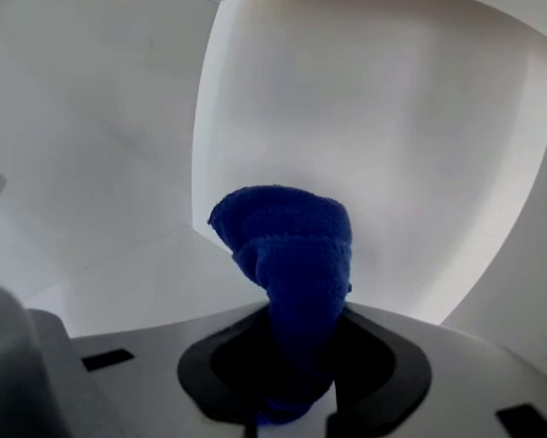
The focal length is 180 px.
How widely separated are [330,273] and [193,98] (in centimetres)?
17.8

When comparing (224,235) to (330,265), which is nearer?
(330,265)

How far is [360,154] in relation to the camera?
106 mm

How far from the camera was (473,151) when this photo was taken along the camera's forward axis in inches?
2.58

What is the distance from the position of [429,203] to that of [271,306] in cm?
11.2

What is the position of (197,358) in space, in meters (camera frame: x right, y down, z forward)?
(-0.028, 0.048, 0.055)

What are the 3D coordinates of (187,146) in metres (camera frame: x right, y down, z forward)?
(-0.084, -0.068, 0.164)

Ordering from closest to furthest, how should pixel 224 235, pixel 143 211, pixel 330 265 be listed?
pixel 330 265 < pixel 224 235 < pixel 143 211

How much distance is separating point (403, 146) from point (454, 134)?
0.03 m

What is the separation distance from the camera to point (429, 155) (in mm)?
82

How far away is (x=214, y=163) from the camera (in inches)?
6.81

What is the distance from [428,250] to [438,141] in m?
0.07

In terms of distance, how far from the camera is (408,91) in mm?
78

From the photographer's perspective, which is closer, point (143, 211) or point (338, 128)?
point (338, 128)

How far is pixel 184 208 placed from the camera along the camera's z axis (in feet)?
0.64

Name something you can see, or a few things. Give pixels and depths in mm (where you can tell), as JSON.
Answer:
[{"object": "bunched blue cloth", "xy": [286, 254], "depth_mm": 82}, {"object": "shelf board", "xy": [121, 271]}]

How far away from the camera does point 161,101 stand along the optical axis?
125mm

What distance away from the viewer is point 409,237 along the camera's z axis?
3.98 inches
